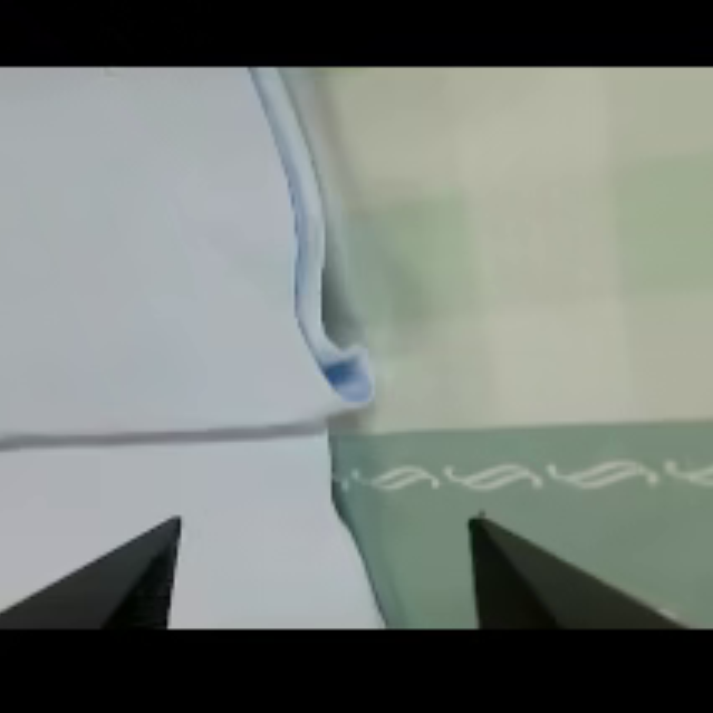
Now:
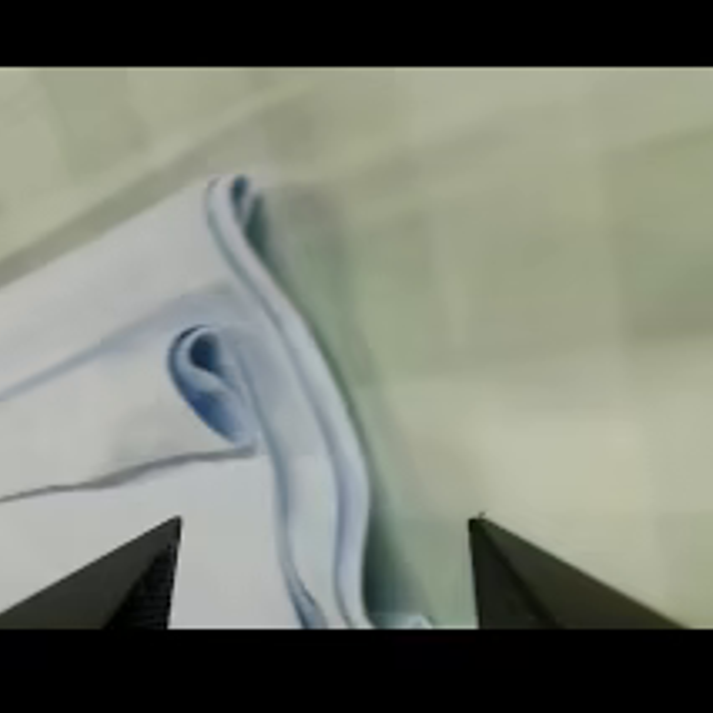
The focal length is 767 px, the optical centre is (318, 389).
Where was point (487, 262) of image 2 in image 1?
out of view
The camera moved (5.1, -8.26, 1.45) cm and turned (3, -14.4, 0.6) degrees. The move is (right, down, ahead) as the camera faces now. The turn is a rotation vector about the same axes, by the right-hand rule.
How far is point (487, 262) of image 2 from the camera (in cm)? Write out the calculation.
Match in image 1: out of view, so can't triangulate
Depth by eye ≈ 17.9 cm
